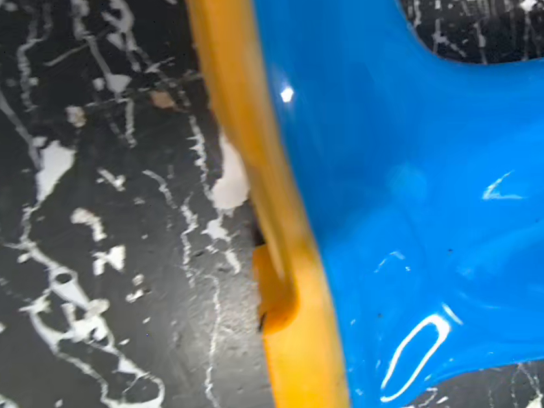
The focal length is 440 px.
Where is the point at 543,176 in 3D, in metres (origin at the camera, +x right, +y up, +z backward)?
(0.134, 0.013, -0.193)

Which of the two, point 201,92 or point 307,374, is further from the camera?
point 201,92

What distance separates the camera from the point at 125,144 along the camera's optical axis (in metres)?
0.195

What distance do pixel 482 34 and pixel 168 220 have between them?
16.5 cm

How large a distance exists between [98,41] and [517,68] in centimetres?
17.7

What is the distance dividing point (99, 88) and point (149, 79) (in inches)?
0.76

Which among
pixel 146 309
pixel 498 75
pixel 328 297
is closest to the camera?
pixel 328 297

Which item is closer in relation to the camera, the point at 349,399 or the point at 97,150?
the point at 349,399

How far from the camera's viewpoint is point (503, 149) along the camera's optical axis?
18.6 cm

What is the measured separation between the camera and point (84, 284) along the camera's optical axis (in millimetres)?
208

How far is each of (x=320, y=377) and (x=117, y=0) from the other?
0.155 metres

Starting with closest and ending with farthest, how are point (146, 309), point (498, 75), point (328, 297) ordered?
1. point (328, 297)
2. point (498, 75)
3. point (146, 309)

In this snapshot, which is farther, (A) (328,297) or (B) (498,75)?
(B) (498,75)

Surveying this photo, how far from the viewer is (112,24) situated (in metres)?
0.184

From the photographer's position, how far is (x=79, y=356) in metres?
0.215

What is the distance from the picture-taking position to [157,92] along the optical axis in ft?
0.627

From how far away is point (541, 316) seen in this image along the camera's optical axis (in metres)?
0.203

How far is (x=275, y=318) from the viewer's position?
0.147m

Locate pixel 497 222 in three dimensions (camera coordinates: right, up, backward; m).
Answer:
(0.111, -0.009, -0.197)

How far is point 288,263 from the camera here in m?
0.140

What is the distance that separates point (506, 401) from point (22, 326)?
0.250 meters

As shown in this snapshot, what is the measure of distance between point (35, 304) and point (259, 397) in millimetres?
108

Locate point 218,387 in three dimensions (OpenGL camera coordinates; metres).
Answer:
(-0.024, -0.084, -0.223)
